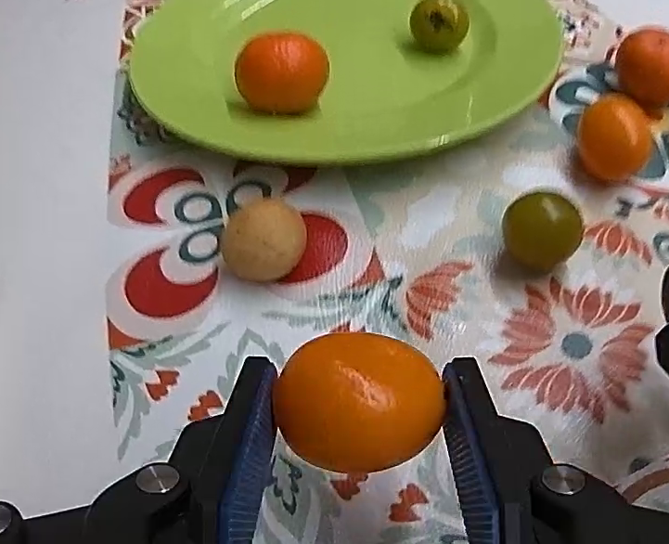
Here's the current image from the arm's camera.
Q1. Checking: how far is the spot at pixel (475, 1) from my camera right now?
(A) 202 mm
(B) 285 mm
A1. B

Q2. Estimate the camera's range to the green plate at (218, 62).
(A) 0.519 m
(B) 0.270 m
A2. B

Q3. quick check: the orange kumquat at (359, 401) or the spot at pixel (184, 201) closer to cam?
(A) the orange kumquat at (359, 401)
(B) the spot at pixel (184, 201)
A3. A

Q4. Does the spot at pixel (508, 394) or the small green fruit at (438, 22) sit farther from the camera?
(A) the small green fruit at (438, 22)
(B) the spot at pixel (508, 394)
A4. A

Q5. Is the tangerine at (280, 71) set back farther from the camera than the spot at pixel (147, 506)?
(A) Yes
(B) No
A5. A

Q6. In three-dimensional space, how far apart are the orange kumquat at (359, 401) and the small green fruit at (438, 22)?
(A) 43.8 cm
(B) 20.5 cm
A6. B

